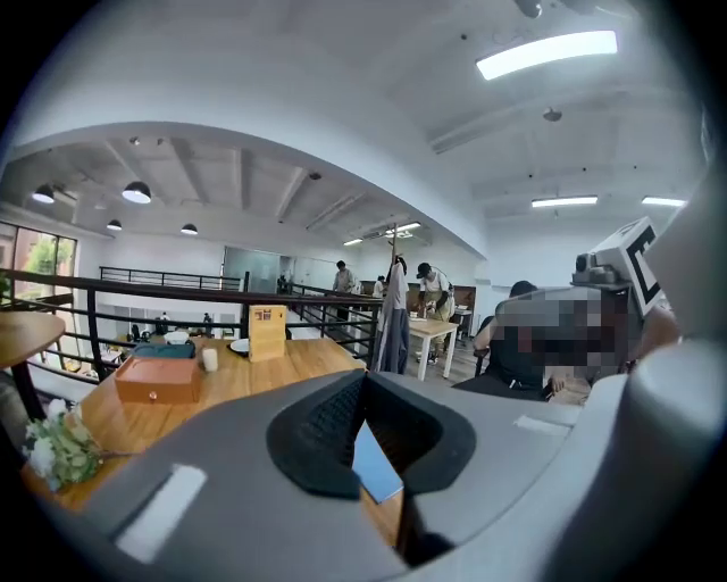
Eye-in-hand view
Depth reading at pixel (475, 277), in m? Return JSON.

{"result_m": 4.05}

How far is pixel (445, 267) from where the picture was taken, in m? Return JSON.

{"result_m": 4.81}

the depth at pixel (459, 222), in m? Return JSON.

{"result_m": 2.76}

